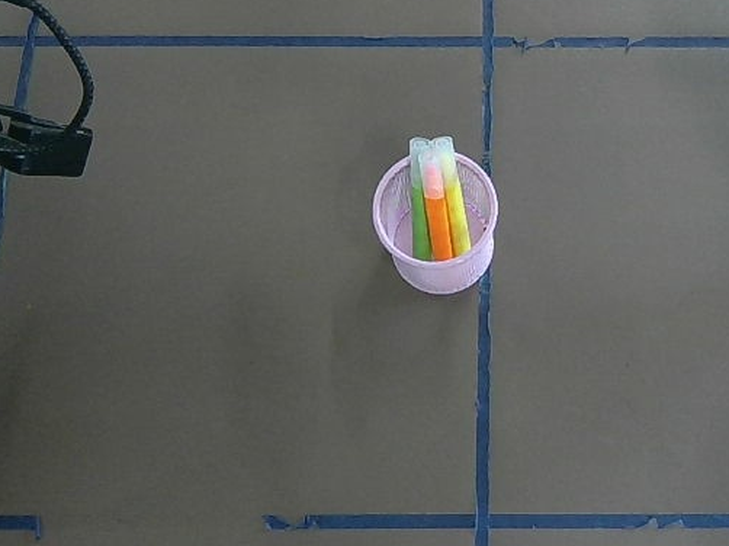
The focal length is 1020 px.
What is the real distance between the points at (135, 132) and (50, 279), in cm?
13.8
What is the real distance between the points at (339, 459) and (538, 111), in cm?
32.8
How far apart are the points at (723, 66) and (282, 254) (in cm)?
41.1
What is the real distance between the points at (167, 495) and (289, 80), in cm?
35.1
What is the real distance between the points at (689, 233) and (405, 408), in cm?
26.9
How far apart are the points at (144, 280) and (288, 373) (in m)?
0.143
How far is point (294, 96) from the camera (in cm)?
88.0
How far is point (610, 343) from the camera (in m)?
0.799
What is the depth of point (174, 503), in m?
0.759
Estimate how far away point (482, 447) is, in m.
0.776
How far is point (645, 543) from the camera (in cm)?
75.4
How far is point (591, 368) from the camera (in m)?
0.796
